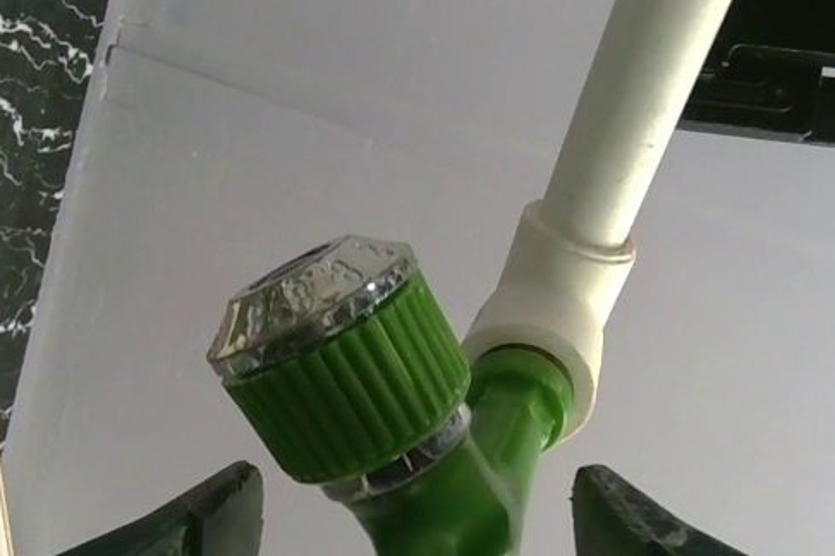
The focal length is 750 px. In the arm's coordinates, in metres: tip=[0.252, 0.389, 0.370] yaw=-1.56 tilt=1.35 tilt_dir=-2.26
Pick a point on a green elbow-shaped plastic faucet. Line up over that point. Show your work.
Green elbow-shaped plastic faucet: at (413, 429)
Where the gripper would land: (414, 473)
Offset right in the image ≈ 0.010 m
Offset up in the image ≈ 0.035 m
Image right, in the arm's axes = (cos(yaw), sin(yaw)) = (cos(-1.56), sin(-1.56)) = (0.011, -1.000)
Image up, in the arm's axes = (-sin(yaw), cos(yaw)) = (1.000, 0.011)
Move = offset right × image right + offset up × image up = 0.010 × (0.011, -1.000) + 0.035 × (1.000, 0.011) = (0.035, -0.010) m
Target = tip + move = (0.252, 0.389) + (0.035, -0.010) = (0.287, 0.379) m
Distance to move = √(0.035² + (-0.010)²) = 0.036 m
Already lined up (within 0.02 m)? 0.036 ≥ 0.02, so no
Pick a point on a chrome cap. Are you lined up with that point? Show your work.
Chrome cap: at (298, 308)
Where the gripper would land: (414, 473)
Offset right in the image ≈ 0.023 m, after correcting for the viewing angle (in raw pixels, the point is left of the landing spot)
Offset up in the image ≈ 0.042 m
Image right, in the arm's axes = (cos(yaw), sin(yaw)) = (cos(-1.56), sin(-1.56)) = (0.011, -1.000)
Image up, in the arm's axes = (-sin(yaw), cos(yaw)) = (1.000, 0.011)
Move = offset right × image right + offset up × image up = 0.023 × (0.011, -1.000) + 0.042 × (1.000, 0.011) = (0.042, -0.023) m
Target = tip + move = (0.252, 0.389) + (0.042, -0.023) = (0.294, 0.366) m
Distance to move = √(0.042² + (-0.023)²) = 0.048 m
Lined up (within 0.02 m)? 0.048 ≥ 0.02, so no
